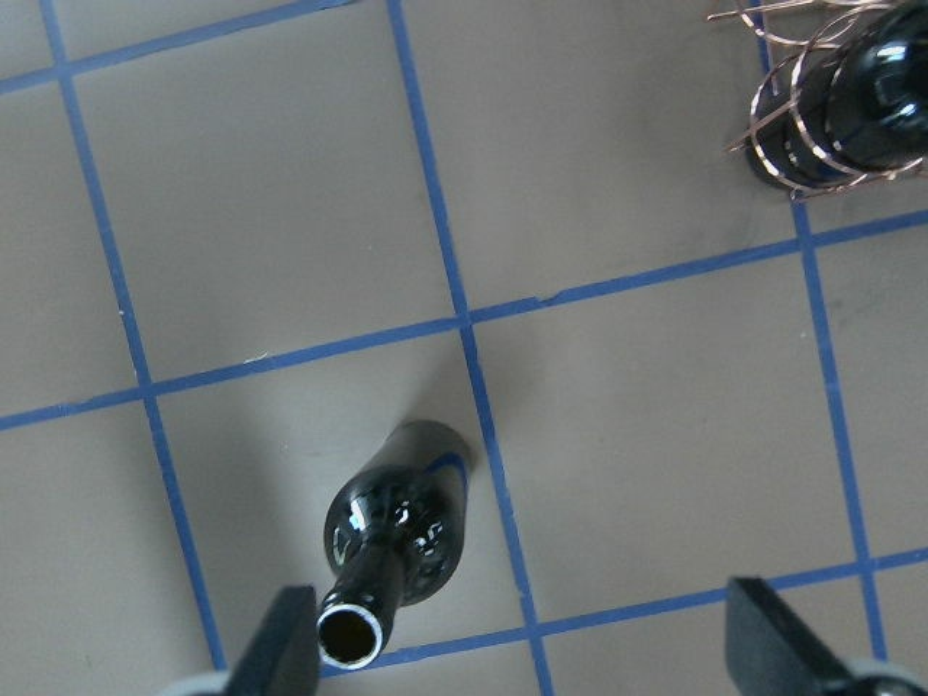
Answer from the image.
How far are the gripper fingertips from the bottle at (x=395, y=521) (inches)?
6.7 inches
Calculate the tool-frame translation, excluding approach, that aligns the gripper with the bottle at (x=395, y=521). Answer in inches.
left by 1.9 inches and down by 1.6 inches
